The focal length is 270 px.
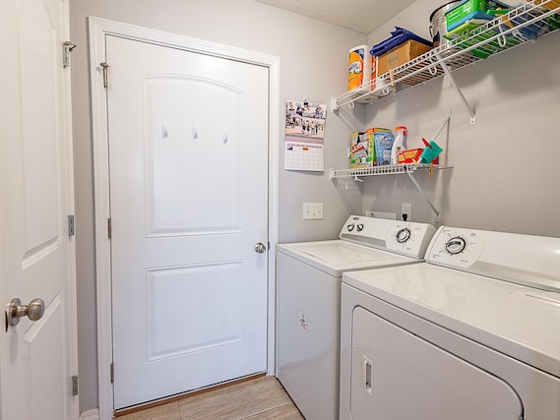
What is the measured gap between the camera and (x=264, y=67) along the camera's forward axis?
6.09ft

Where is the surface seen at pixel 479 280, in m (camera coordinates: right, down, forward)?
(0.80, 0.28, 1.11)

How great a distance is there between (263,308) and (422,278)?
3.70 feet

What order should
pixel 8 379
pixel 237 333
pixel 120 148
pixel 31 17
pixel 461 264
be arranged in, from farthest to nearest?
pixel 237 333
pixel 120 148
pixel 461 264
pixel 31 17
pixel 8 379

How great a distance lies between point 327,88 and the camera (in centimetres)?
206

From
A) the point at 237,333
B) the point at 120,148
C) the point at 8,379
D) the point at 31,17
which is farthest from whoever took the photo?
the point at 237,333

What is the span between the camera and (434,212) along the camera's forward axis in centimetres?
164

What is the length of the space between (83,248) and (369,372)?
4.97 feet

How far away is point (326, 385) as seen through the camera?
52.6 inches

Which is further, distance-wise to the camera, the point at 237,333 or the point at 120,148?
the point at 237,333

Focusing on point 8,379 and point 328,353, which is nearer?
point 8,379

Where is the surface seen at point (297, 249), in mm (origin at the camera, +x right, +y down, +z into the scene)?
(110, 251, 1742)

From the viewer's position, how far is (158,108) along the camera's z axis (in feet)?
5.21

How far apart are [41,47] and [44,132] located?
12.1 inches

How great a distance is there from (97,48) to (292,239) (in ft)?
5.25

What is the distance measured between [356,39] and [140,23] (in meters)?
1.54

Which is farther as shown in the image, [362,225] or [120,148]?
[362,225]

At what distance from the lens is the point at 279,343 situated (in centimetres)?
189

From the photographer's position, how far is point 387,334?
38.9 inches

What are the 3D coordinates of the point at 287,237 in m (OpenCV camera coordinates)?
(0.05, 0.20, 1.98)

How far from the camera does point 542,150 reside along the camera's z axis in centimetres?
120

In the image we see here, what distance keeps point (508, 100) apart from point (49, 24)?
2.02 metres

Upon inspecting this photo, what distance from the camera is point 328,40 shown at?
2.04 m
